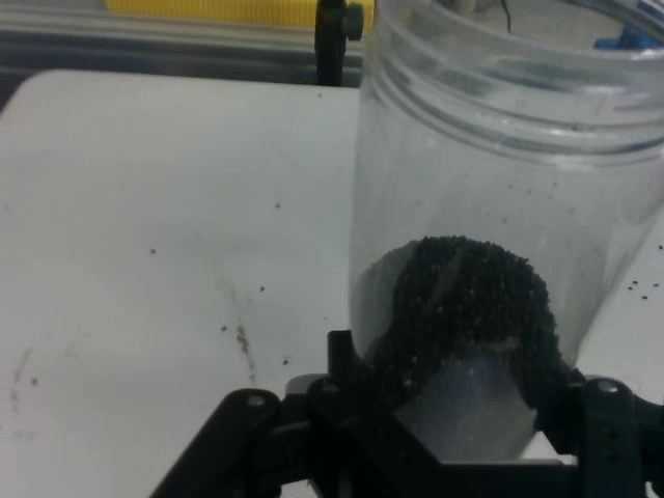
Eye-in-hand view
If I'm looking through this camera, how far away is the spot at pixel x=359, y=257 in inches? 15.9
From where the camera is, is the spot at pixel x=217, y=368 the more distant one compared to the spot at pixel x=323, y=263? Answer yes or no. no
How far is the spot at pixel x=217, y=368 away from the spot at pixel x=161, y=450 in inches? 2.0
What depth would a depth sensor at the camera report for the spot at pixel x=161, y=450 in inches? 12.0
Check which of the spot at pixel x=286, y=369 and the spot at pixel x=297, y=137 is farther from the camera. spot at pixel x=297, y=137
